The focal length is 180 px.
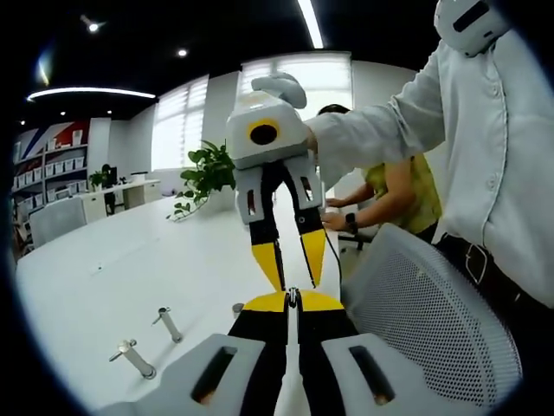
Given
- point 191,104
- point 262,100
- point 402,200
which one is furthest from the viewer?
point 191,104

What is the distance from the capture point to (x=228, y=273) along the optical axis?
1.220ft

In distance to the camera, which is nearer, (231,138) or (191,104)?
(231,138)

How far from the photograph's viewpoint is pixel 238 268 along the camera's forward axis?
1.301ft

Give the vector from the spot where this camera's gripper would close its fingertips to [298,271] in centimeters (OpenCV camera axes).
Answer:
(1.5, 7.8, 28.0)

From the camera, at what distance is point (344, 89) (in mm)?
1997

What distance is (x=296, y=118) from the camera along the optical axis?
0.453 ft

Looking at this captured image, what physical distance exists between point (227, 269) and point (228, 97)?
2.908 meters

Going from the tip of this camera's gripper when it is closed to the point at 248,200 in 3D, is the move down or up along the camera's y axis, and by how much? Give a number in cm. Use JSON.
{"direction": "up", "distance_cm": 6.8}

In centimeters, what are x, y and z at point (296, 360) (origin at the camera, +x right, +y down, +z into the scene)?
(0.8, 19.5, 17.9)

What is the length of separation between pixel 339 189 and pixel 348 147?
6.733ft

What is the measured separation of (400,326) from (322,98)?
8.420 ft

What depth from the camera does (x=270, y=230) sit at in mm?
158

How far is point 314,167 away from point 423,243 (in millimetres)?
186

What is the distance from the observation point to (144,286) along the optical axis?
269mm

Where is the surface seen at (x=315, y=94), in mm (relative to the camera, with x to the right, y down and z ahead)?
(347, -1592, 2105)

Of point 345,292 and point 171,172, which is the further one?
point 171,172

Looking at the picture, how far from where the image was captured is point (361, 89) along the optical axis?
6.248ft

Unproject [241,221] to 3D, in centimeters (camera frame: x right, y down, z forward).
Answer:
(-19.9, 4.2, 72.4)

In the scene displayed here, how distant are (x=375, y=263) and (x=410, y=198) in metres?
0.436

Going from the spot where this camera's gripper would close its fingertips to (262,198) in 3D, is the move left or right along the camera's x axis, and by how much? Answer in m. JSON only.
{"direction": "left", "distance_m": 0.029}

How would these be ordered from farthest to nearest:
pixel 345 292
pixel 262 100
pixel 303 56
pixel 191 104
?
pixel 191 104 → pixel 303 56 → pixel 345 292 → pixel 262 100

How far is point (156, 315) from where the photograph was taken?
21.0 cm

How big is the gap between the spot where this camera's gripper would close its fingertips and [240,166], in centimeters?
12.8

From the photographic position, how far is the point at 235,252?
46.7 cm

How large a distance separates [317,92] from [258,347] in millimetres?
2663

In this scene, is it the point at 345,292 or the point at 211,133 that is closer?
the point at 345,292
